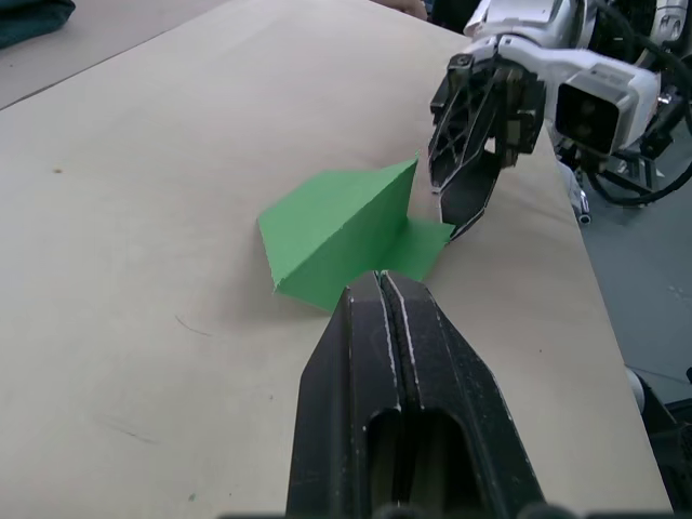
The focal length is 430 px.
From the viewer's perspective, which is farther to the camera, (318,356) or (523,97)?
(523,97)

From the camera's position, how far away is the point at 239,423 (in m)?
0.169

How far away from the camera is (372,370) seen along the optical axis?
0.063 metres

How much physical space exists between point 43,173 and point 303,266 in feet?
0.561

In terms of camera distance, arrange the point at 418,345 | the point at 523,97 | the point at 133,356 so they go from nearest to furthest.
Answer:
the point at 418,345, the point at 133,356, the point at 523,97

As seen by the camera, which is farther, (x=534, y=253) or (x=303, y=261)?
(x=534, y=253)

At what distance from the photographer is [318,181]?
27.1 cm

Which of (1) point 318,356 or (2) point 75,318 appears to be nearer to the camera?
(1) point 318,356

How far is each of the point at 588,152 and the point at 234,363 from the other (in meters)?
0.226

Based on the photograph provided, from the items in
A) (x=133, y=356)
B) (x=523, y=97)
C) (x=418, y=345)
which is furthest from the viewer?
(x=523, y=97)

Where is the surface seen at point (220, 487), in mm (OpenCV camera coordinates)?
(-44, 83, 152)

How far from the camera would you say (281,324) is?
205 mm

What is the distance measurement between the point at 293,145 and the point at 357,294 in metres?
0.259

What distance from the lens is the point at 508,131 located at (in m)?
0.248

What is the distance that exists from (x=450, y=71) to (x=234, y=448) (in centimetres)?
22.3

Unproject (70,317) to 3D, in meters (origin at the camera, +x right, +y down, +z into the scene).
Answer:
(-0.119, 0.027, 0.185)

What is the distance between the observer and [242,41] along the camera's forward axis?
1.445 feet

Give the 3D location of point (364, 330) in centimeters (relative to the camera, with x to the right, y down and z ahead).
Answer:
(0.3, 1.2, 6.9)

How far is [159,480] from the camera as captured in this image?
149mm

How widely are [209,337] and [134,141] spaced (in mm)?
165

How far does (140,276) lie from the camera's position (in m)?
0.208

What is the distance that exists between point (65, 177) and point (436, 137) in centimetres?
21.5

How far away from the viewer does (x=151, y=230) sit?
23.0cm
